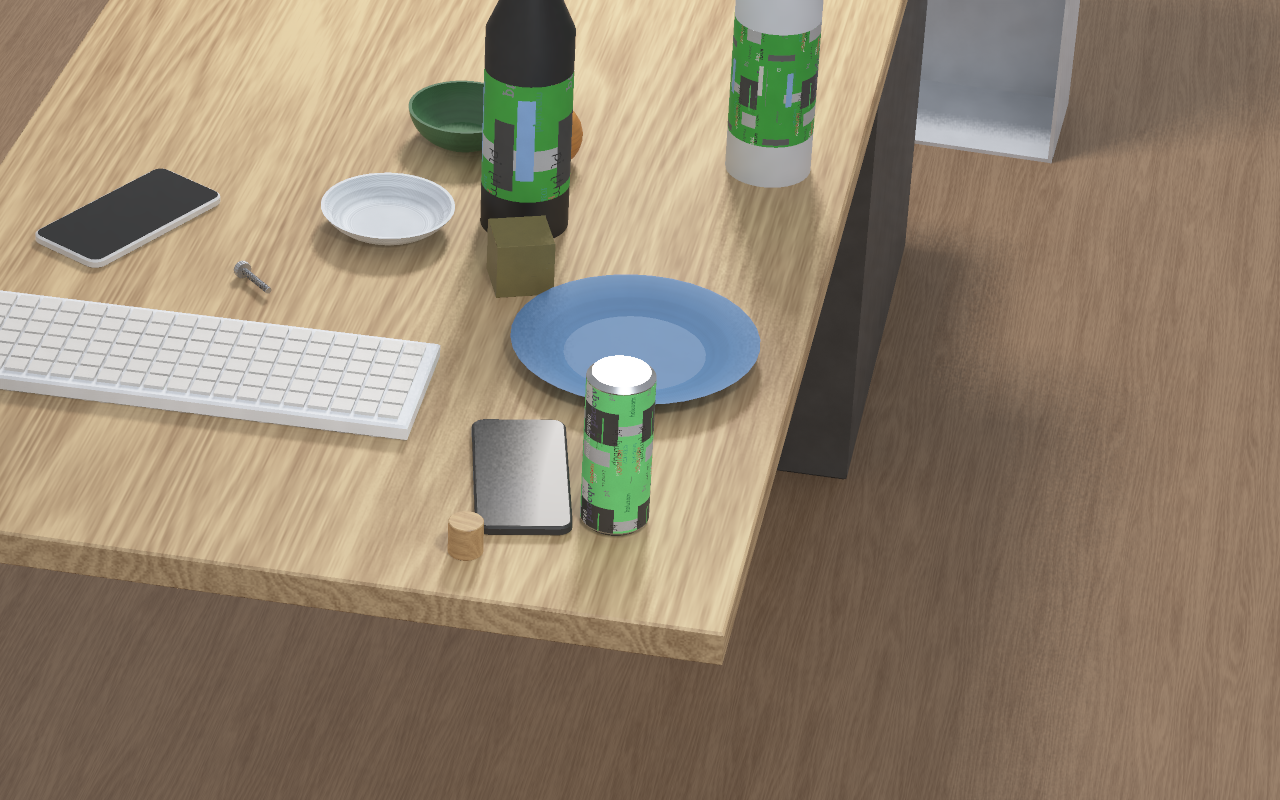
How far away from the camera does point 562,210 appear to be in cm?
345.6

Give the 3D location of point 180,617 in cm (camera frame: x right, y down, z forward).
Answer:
(-48.3, 22.9, 424.4)

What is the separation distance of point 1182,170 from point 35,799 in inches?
74.52

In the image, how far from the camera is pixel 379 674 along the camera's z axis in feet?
13.695

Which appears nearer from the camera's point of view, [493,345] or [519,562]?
[519,562]

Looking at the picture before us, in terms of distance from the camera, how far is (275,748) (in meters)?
4.060

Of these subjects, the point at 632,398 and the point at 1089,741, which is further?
the point at 1089,741

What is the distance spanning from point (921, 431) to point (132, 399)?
1.594 m

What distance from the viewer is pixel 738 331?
10.877ft

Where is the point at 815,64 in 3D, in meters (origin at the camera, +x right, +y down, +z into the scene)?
(0.153, -0.292, 3.513)

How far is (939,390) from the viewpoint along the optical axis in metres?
4.695

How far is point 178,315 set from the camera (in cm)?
329.3

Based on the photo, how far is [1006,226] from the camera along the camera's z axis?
16.506 ft

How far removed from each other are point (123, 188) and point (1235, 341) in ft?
5.809

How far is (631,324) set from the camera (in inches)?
131.42

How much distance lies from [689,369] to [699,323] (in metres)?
0.067
